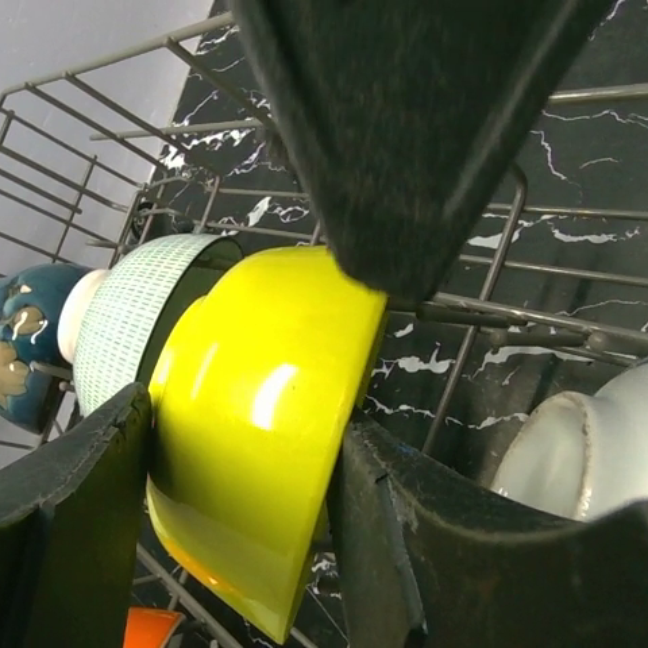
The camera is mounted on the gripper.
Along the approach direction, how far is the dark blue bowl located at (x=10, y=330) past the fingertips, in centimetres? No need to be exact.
approximately 15 centimetres

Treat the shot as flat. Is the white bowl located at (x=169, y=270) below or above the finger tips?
above

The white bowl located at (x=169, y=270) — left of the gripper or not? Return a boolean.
true

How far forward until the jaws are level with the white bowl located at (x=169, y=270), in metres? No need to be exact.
approximately 0.08 metres

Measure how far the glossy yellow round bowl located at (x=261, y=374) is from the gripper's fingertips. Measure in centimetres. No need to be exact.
approximately 3 centimetres

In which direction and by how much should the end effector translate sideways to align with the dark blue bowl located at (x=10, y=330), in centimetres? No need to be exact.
left: 14 centimetres

